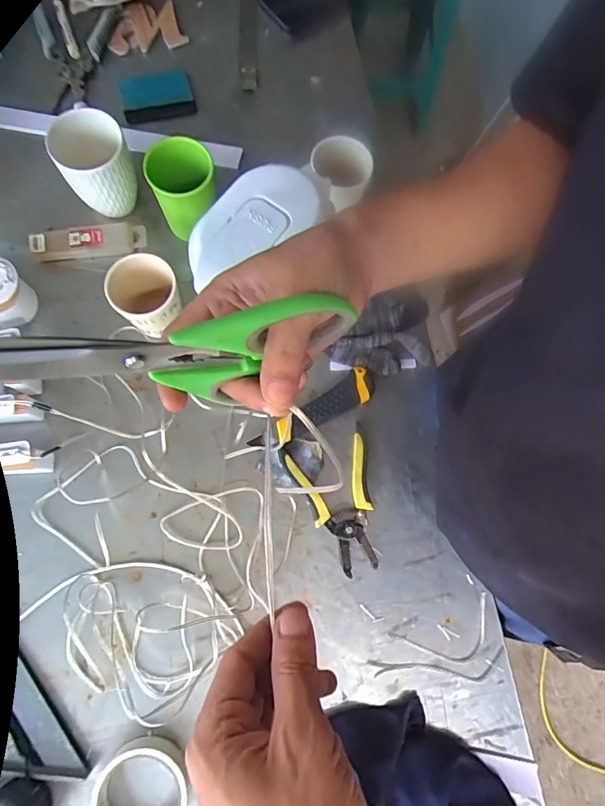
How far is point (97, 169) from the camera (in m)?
0.476
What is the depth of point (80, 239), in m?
0.542
